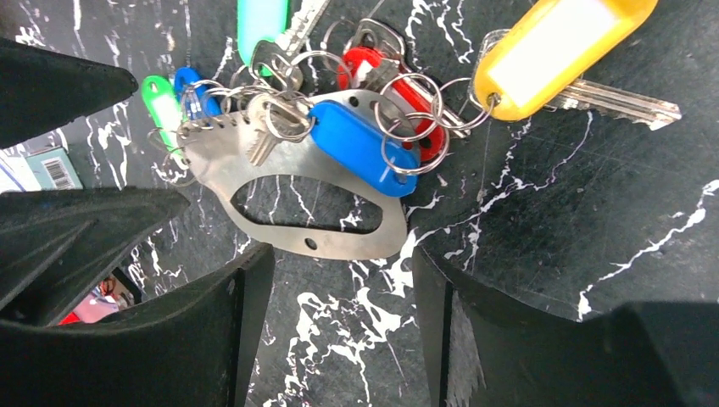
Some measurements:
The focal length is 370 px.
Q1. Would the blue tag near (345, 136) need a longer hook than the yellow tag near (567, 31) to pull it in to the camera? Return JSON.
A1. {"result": "yes"}

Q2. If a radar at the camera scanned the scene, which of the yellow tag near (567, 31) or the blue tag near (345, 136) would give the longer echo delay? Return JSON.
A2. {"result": "the blue tag"}

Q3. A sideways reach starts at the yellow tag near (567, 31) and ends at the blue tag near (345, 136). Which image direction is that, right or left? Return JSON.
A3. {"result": "left"}

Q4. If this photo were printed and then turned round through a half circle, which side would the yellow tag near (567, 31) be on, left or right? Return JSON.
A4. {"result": "left"}

